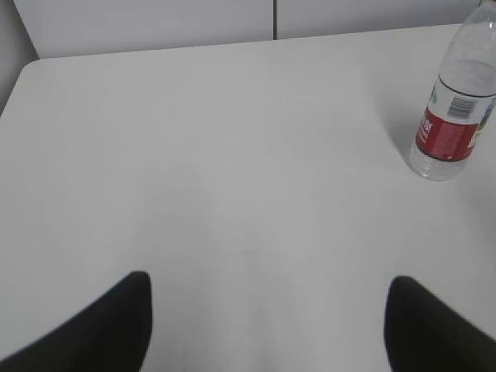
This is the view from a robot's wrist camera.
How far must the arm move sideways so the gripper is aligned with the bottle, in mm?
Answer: right: 186
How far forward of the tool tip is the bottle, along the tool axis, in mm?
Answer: 279
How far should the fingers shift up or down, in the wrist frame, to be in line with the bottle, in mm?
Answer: up: 43
